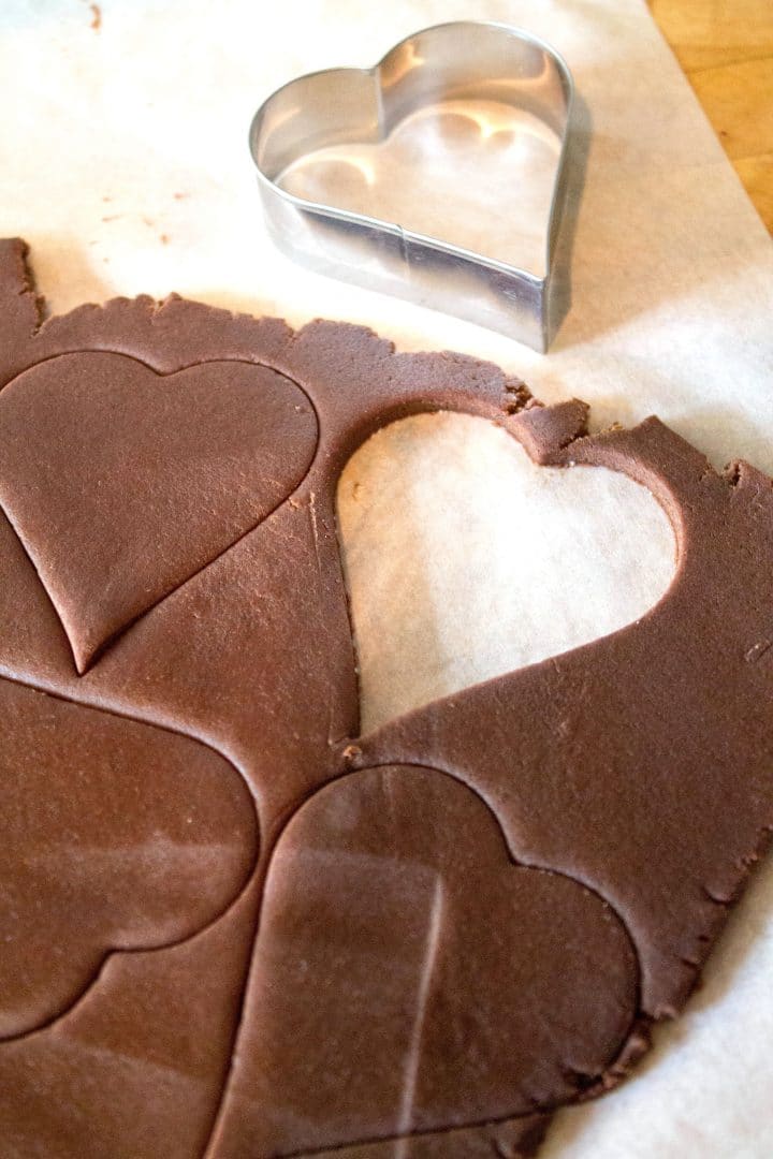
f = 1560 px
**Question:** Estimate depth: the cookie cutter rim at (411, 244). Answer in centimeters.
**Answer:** 31.5

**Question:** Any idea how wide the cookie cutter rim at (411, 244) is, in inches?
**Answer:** 2.8

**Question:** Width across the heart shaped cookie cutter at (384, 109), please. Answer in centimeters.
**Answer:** 7.0

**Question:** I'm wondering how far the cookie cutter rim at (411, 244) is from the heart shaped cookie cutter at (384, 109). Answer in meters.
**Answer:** 0.052

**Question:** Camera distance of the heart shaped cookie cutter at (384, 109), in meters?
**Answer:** 0.350

